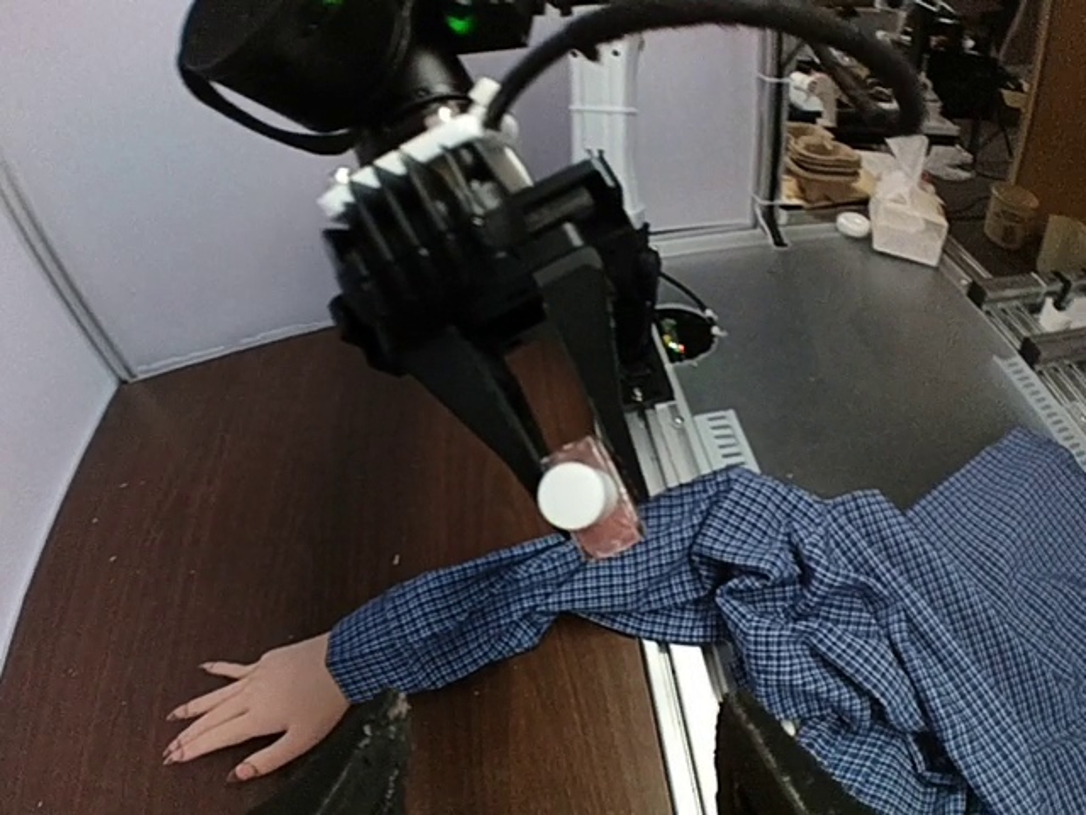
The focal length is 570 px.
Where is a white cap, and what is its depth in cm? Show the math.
Location: (579, 496)
Opposite edges: (538, 496), (616, 496)
Size in pixels = 616 − 538 = 78 px
True size ≈ 1.9 cm
Depth = focal length × true size ÷ size in pixels = 570 × 1.9 ÷ 78 = 13.9 cm
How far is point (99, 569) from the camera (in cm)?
48.0
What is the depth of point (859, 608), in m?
0.32
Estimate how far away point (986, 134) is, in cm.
265.3
